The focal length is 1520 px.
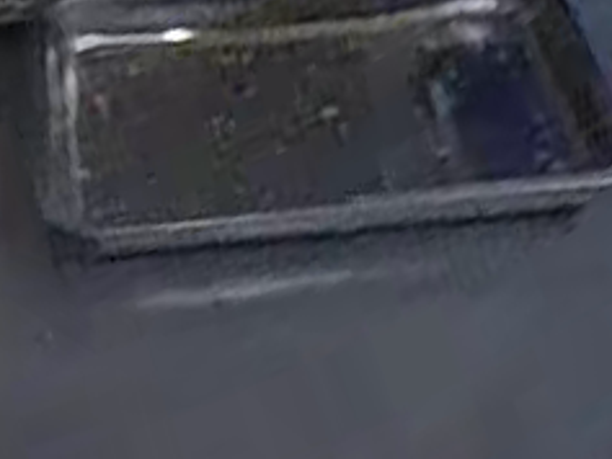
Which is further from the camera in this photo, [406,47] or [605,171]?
[406,47]

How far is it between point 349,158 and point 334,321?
0.14 m

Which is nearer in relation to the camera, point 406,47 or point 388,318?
point 388,318

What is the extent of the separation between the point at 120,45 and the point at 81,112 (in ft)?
0.23

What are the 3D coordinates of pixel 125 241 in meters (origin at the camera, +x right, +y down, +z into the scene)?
(-0.112, 0.007, 0.939)

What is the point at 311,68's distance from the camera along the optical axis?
3.773 ft

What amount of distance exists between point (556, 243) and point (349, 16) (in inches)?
10.55

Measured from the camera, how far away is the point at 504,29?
1163mm

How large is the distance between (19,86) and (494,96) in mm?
349

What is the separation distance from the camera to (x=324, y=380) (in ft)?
3.21

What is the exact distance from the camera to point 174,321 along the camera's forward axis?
939 millimetres

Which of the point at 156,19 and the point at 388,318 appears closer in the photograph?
the point at 388,318

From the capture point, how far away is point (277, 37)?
115.9cm

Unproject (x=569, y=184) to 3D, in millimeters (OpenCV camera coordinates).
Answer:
(174, -29, 1026)

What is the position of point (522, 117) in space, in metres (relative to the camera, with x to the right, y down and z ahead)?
(0.150, -0.077, 1.073)

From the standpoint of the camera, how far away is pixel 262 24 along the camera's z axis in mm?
1166

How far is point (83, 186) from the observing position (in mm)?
1046

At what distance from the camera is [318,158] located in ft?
3.55

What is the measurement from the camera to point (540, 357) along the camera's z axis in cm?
101.6

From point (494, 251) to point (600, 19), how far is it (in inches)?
9.01

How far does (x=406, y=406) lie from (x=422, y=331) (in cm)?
5.0
